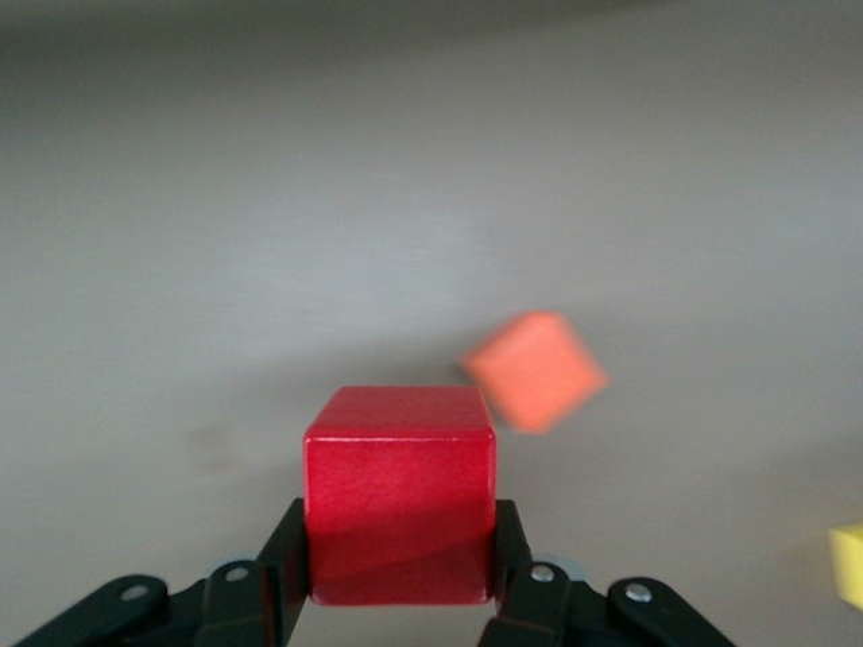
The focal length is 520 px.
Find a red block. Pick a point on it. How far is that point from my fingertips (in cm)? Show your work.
Where the fingertips would meet: at (402, 526), depth ≈ 16.4 cm
Red block: at (399, 457), depth ≈ 13.7 cm
Forward = object depth - fingertip depth = 13.7 - 16.4 = -2.7 cm
Right of the fingertips ≈ 0.1 cm
Down from the fingertips ≈ -2.9 cm
Distance = sqrt(forward^2 + right^2 + down^2) = sqrt((-2.7)^2 + 0.1^2 + (-2.9)^2) = 4.0 cm
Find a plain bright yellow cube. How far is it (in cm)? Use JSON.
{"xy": [840, 545], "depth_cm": 34.8}
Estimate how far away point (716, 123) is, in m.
0.338
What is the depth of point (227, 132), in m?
0.311
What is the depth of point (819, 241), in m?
0.347
